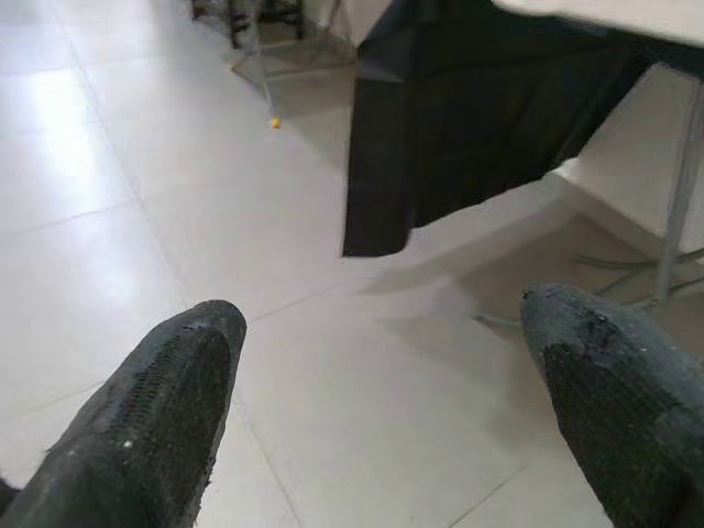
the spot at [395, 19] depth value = 627 millimeters
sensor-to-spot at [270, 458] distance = 794 millimeters
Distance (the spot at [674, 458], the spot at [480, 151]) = 939 millimeters
